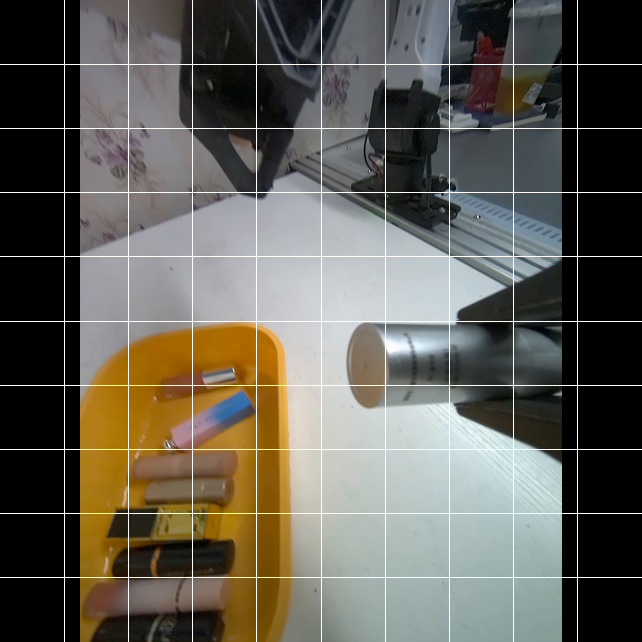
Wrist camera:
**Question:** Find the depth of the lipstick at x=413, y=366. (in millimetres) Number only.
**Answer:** 61

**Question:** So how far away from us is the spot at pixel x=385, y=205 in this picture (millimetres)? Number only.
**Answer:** 504

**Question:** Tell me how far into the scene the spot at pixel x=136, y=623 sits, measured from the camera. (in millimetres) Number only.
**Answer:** 153

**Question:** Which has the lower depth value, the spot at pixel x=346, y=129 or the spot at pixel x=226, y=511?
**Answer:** spot at pixel x=226, y=511

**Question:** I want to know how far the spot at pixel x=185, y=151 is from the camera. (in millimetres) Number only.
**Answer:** 592

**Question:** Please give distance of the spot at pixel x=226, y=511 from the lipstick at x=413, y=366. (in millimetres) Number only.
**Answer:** 227

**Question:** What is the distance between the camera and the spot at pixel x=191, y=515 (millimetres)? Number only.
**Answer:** 188

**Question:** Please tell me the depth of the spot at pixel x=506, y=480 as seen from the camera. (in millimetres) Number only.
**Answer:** 204

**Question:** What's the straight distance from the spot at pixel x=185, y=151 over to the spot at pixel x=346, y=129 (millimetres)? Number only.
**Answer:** 377

